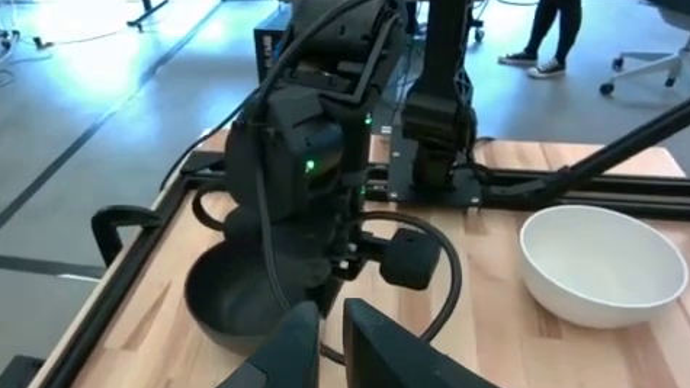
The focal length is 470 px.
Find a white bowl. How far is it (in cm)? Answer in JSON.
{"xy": [606, 271], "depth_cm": 51.6}
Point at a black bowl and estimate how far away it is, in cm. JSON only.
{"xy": [236, 308], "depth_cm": 50.0}
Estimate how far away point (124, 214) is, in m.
0.635
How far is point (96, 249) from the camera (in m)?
1.993
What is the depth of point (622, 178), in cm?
65.4
